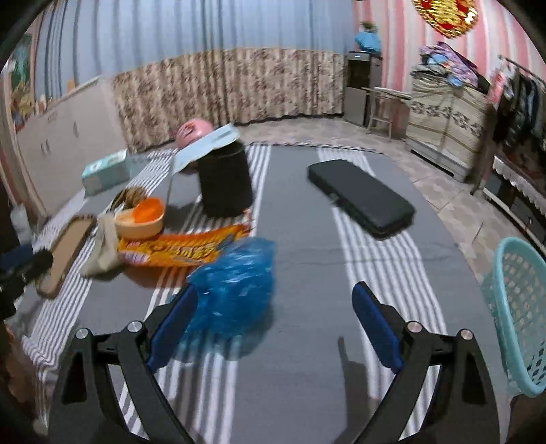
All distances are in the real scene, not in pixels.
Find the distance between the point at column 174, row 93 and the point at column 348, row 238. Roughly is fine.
228 centimeters
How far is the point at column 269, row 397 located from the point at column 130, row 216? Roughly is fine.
23 centimeters
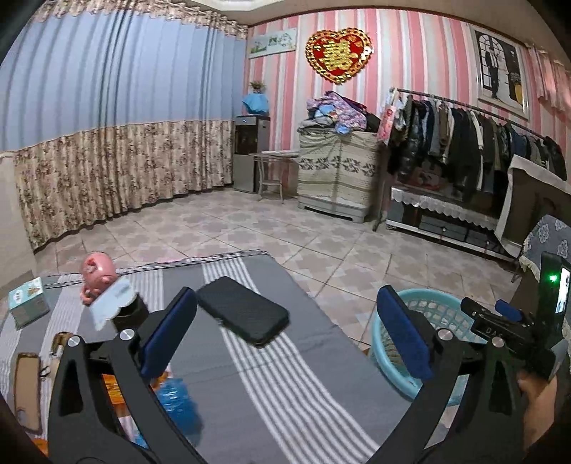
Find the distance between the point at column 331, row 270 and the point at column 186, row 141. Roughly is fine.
222 centimeters
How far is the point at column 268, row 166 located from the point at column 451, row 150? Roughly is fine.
213 centimeters
